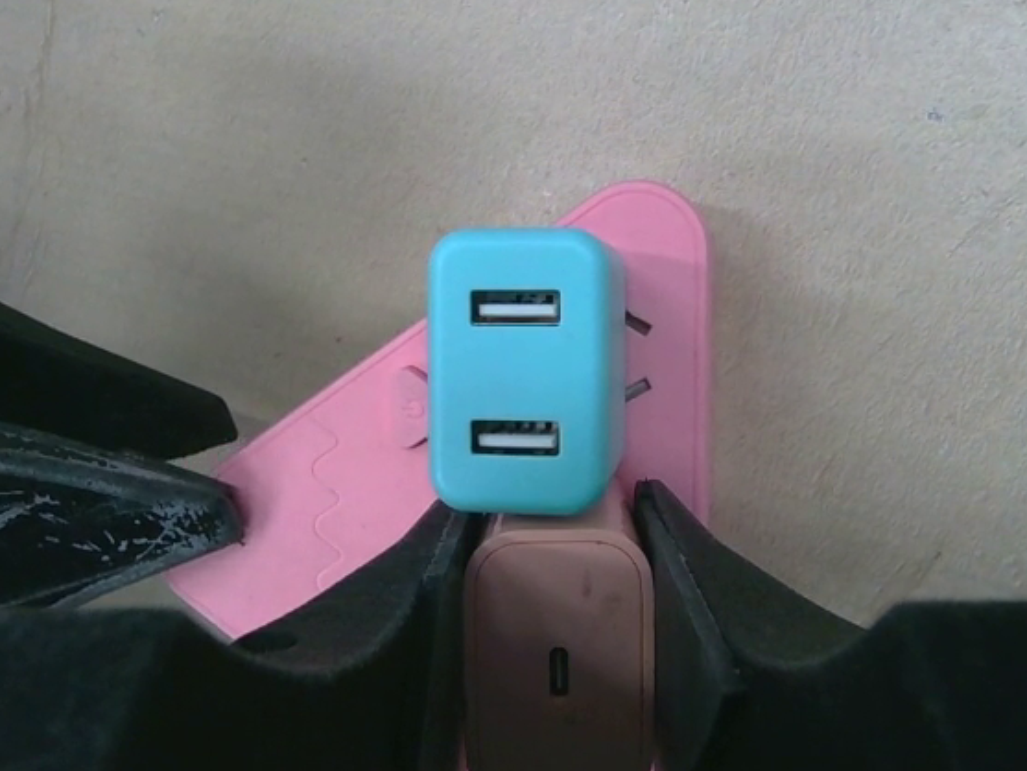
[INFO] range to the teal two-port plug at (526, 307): 10.9 centimetres
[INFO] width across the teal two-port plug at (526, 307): 2.7 centimetres
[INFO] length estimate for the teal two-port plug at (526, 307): 3.9 centimetres
